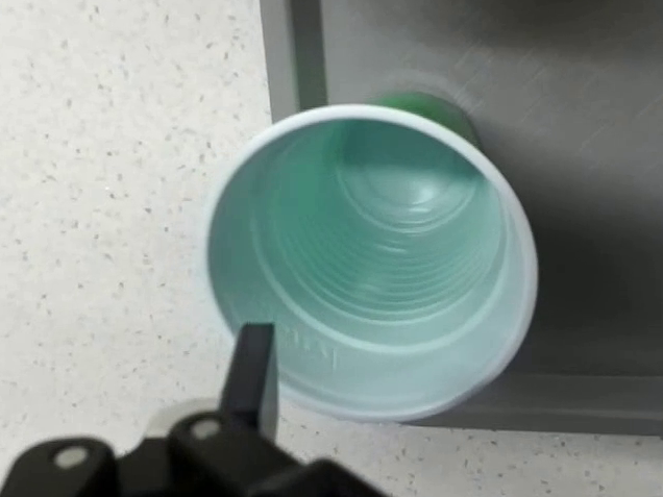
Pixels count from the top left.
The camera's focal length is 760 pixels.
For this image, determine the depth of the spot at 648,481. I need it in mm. 338 millimeters or so.
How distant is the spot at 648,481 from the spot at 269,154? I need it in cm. Close to 23.7 centimeters.
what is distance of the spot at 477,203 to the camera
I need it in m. The depth is 0.286 meters.
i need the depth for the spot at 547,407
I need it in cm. 33.2 centimeters from the camera.
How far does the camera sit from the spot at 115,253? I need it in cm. Maybe 34.9 centimeters.
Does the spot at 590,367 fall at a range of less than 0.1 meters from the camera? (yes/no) no
